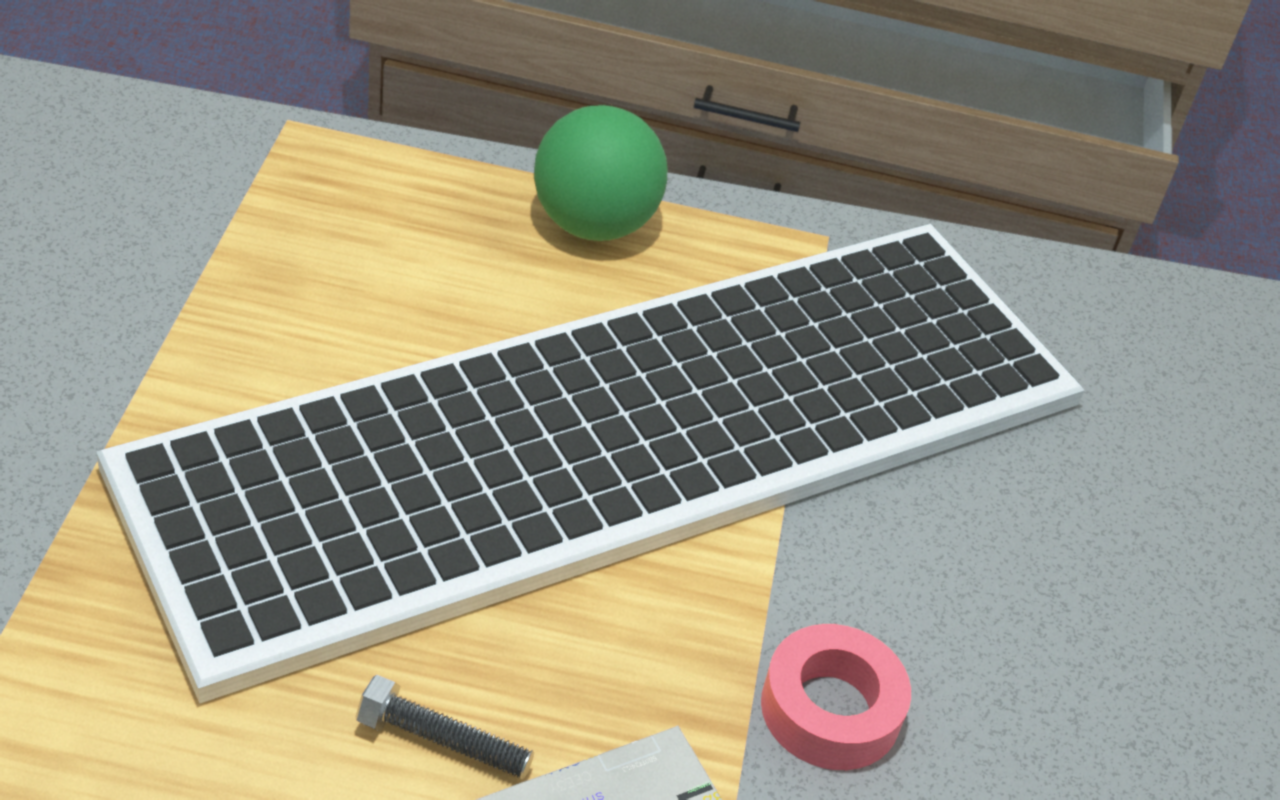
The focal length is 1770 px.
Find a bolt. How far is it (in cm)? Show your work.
Position in the image: (438, 728)
Opposite edges: (361, 696), (530, 763)
Size in pixels = sqrt((530 - 361)^2 + (763 - 696)^2) = 182 px
Real size: about 6.8 cm
Depth = focal length * real size / size in pixels = 1770 * 6.8 / 182 = 66.1 cm
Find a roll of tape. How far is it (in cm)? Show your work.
Position in the image: (820, 726)
Opposite edges: (767, 674), (903, 719)
Size in pixels = sqrt((903 - 767)^2 + (719 - 674)^2) = 143 px
Real size: about 5.5 cm
Depth = focal length * real size / size in pixels = 1770 * 5.5 / 143 = 68.1 cm
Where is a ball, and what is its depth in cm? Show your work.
Position in the image: (600, 173)
Opposite edges: (553, 125), (647, 219)
Size in pixels = sqrt((647 - 553)^2 + (219 - 125)^2) = 133 px
Real size: about 6.5 cm
Depth = focal length * real size / size in pixels = 1770 * 6.5 / 133 = 86.5 cm
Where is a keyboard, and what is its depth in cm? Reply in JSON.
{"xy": [563, 451], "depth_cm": 76.7}
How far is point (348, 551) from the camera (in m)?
0.713
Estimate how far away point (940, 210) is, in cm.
197.3
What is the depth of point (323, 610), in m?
0.691
